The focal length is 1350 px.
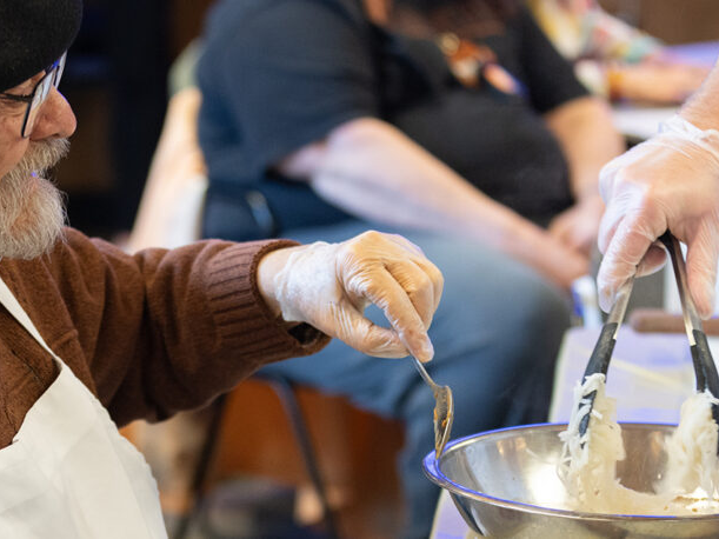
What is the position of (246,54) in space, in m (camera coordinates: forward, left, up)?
(2.49, 0.21, 0.40)

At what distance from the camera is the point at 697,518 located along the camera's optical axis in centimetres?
92

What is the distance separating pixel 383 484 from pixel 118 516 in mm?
1736

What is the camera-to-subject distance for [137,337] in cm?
143

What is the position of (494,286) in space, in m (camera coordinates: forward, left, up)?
(2.32, -0.23, -0.03)

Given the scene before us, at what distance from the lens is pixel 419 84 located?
2620 millimetres

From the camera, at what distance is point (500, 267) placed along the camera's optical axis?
2.37 m

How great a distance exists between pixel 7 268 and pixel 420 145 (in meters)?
1.40

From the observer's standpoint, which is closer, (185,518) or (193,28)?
(185,518)

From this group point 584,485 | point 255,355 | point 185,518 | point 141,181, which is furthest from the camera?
point 141,181

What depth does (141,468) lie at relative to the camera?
4.30 ft

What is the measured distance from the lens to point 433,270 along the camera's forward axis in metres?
1.27

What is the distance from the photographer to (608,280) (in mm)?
1210

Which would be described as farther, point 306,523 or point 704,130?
point 306,523

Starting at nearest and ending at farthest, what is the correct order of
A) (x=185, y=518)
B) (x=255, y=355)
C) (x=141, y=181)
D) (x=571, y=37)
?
(x=255, y=355)
(x=185, y=518)
(x=571, y=37)
(x=141, y=181)

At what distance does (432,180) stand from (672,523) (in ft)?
5.40

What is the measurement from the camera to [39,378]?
1.25 m

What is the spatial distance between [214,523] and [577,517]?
2.33 metres

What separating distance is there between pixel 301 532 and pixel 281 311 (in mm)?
1852

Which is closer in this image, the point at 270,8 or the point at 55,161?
the point at 55,161

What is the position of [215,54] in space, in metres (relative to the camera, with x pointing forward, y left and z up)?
(2.55, 0.27, 0.41)

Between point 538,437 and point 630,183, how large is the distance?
0.25m

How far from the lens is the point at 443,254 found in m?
2.42
